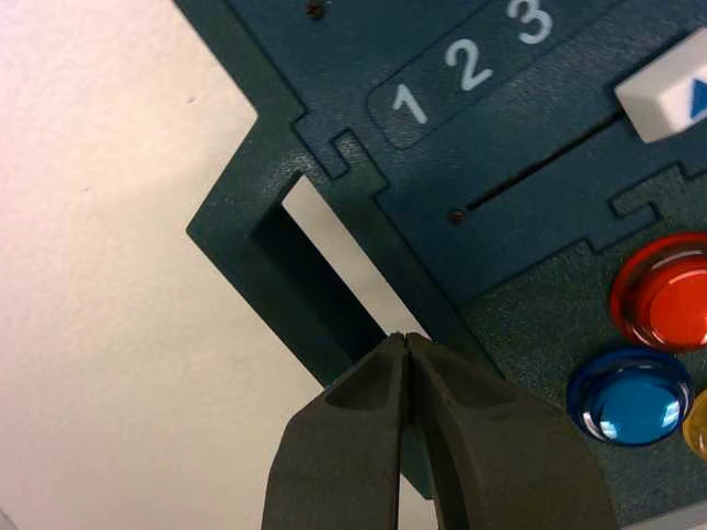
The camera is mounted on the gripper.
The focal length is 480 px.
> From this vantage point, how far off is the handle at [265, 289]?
Its depth is about 14.0cm.
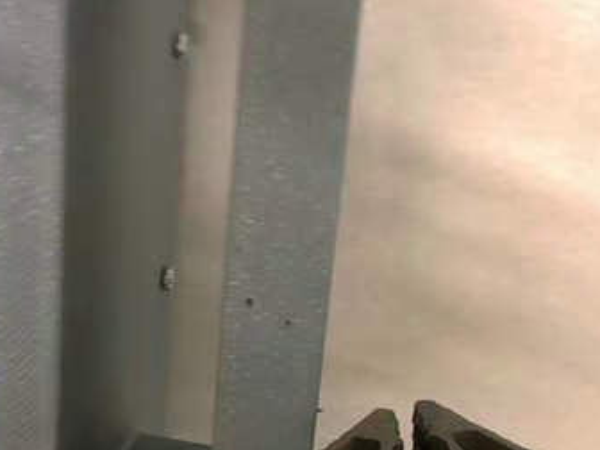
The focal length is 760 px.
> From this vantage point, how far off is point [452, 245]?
Its depth is about 19.6cm.
